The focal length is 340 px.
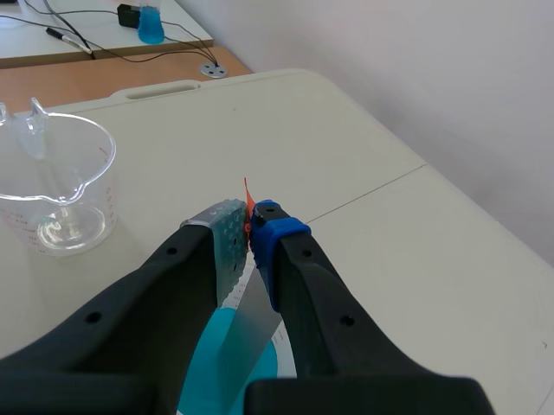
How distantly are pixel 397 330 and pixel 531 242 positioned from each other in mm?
376

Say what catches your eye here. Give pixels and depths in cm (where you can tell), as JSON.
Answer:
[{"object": "blue solution", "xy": [210, 349], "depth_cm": 24.0}, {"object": "orange handle", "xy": [249, 202]}]

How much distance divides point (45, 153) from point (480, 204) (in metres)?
0.620

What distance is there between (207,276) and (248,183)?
0.945ft

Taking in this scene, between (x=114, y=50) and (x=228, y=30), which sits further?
(x=228, y=30)

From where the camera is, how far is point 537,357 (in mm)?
321

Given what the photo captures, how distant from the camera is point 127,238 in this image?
307 mm

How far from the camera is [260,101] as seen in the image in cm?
48.6

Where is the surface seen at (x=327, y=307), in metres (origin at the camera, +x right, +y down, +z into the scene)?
(0.009, 0.021, 0.069)

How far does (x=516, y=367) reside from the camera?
12.19 inches

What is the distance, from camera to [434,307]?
0.332 metres

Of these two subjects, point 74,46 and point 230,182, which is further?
point 74,46

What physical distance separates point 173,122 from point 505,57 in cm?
47.4

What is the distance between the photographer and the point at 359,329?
0.064 m

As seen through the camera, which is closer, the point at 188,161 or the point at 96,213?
the point at 96,213

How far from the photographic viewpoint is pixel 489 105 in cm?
52.0

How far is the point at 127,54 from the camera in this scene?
879 mm

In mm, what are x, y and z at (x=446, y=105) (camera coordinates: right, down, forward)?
(278, -169, 571)
